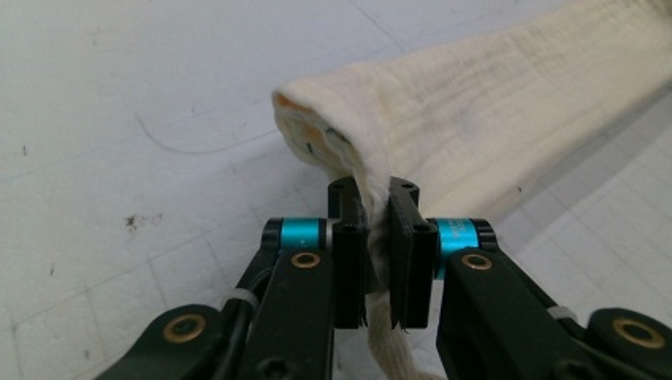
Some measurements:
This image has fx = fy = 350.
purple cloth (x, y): not in frame
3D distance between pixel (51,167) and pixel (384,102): 133 mm
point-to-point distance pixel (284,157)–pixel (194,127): 43 mm
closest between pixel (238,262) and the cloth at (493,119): pixel (238,262)
